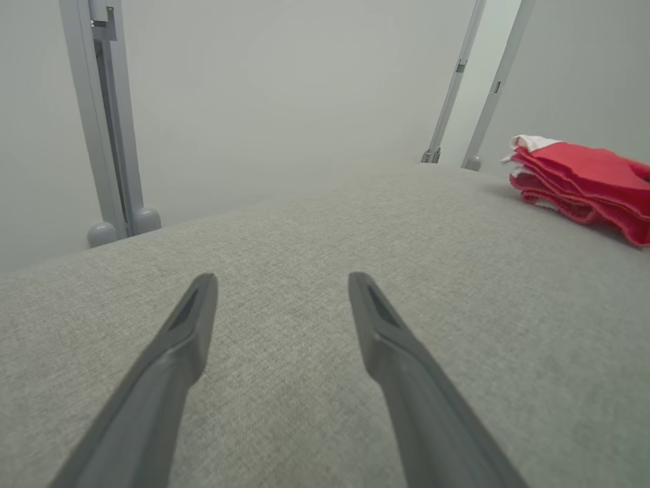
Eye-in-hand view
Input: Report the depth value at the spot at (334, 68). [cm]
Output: 69.1 cm.
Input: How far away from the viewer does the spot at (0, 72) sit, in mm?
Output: 303 mm.
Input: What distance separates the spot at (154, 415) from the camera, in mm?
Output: 58 mm.
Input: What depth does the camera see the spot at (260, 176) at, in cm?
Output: 66.4 cm.
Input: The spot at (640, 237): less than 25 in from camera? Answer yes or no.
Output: Yes.
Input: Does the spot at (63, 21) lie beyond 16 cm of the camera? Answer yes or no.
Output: Yes.
